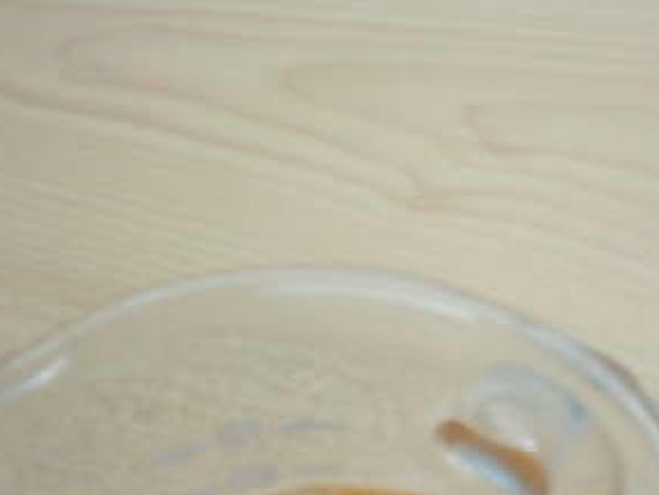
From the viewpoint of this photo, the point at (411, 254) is 19 cm away.
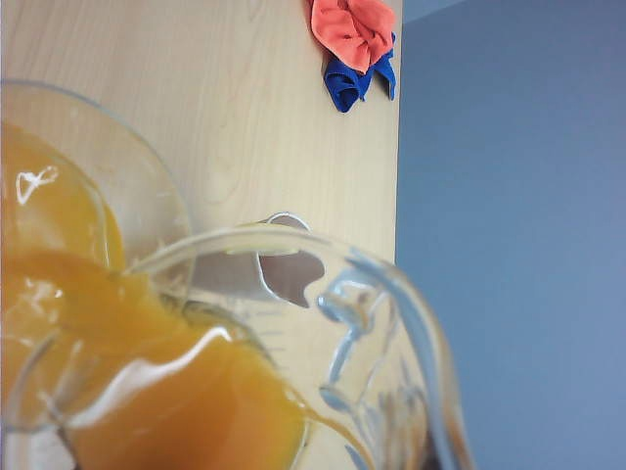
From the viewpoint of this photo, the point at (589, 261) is 150 cm away.
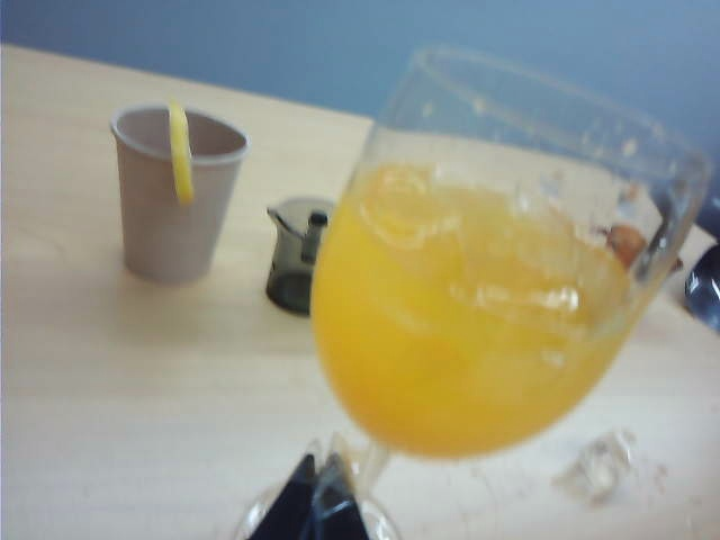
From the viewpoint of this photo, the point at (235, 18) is 149 cm away.
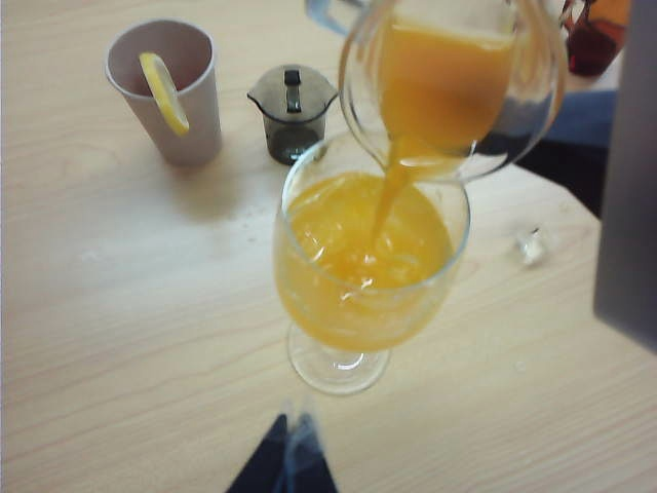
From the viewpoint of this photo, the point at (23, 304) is 34 cm away.
